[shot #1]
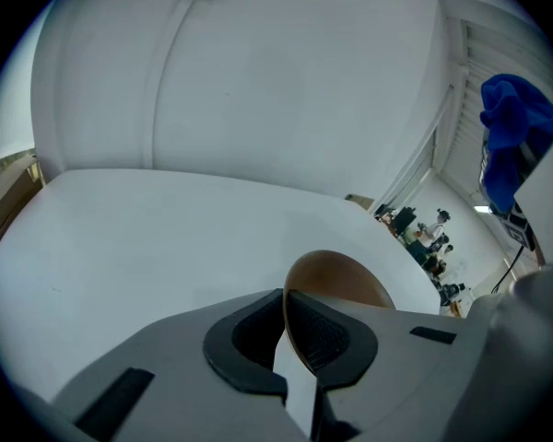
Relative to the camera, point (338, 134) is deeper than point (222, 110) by 21 centimetres.
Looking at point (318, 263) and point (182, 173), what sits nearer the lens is point (318, 263).
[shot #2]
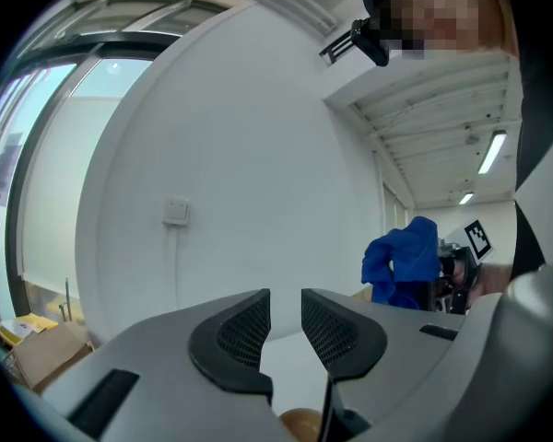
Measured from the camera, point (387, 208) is 227 centimetres away.
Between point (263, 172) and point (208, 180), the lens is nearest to point (208, 180).
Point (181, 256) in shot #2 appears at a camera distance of 43 centimetres.
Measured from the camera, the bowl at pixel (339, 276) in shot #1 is 14 centimetres away.
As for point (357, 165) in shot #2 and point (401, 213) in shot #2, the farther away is point (401, 213) in shot #2.
